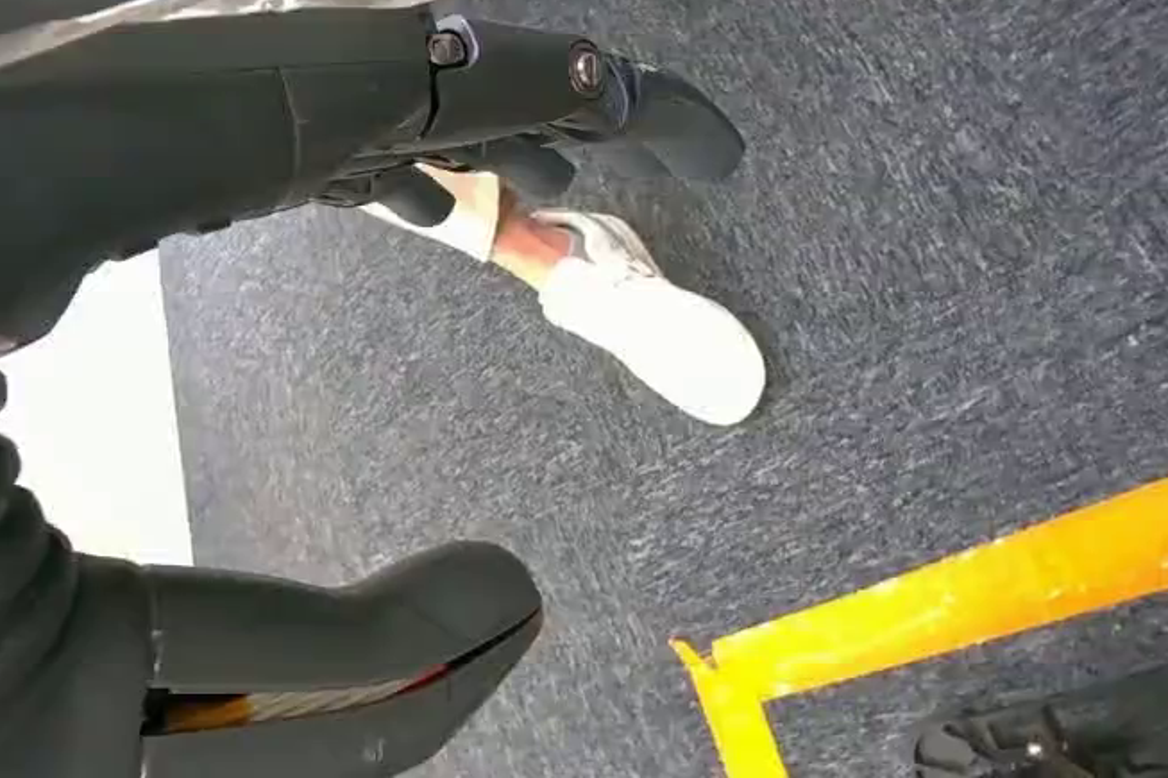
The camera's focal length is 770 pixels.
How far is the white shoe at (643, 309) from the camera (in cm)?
67.3
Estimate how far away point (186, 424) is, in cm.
157.0
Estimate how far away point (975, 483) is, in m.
0.556
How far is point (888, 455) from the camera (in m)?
0.600
